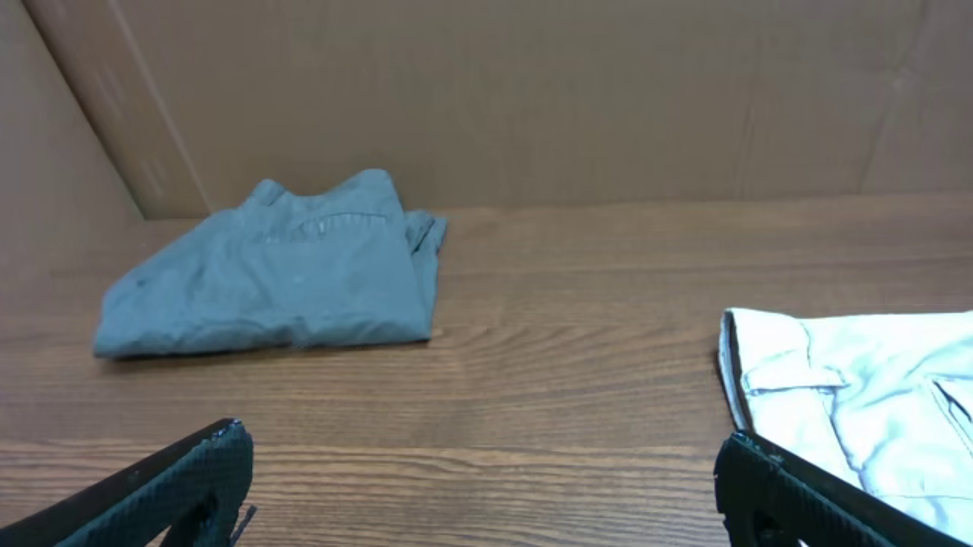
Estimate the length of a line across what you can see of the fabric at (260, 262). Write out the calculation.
True size ≈ 27.6 cm
Edges: (134, 270), (436, 253)
Size in pixels = sqrt((436 - 134)^2 + (270 - 253)^2) = 302 px
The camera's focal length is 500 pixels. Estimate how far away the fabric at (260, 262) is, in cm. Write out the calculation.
Depth = focal length * true size / size in pixels = 500 * 27.6 / 302 = 45.7 cm
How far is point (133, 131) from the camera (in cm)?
59.8
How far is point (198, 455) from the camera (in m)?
0.079
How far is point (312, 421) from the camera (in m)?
0.329
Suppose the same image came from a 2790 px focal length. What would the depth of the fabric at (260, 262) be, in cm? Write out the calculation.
Depth = focal length * true size / size in pixels = 2790 * 27.6 / 302 = 255.0 cm
